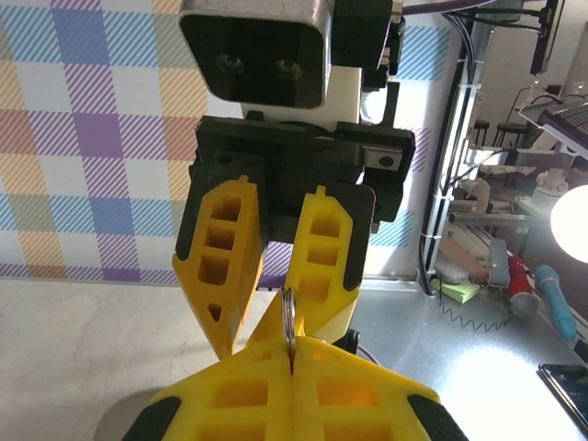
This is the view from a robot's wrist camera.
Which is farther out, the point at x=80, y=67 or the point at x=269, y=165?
the point at x=80, y=67
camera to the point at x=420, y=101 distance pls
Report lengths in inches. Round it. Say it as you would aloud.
twenty-seven inches
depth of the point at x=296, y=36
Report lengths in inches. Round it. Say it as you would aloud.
four inches
